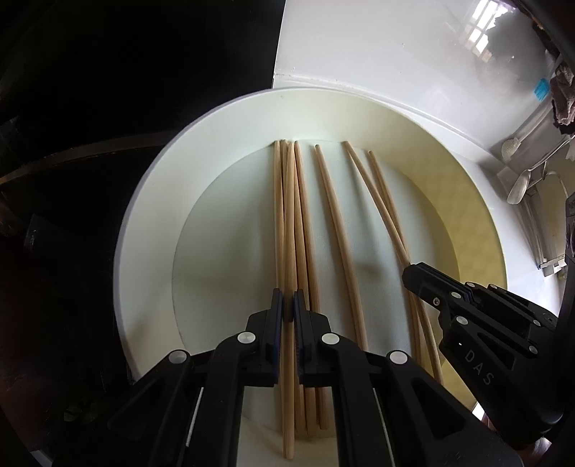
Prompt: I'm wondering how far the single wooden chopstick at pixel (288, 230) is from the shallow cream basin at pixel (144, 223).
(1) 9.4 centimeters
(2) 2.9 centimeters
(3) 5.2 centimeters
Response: 1

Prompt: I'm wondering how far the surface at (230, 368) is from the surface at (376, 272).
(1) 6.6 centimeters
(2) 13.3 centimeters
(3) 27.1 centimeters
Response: 2

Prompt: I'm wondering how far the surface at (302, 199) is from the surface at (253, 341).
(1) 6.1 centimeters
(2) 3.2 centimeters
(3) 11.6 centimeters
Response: 3

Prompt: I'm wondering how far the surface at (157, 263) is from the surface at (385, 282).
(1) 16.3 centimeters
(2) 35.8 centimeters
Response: 1

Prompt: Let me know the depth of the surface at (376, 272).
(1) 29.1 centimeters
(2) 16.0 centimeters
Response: 2

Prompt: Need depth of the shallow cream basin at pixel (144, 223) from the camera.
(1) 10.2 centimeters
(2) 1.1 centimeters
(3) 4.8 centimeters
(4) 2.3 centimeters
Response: 1

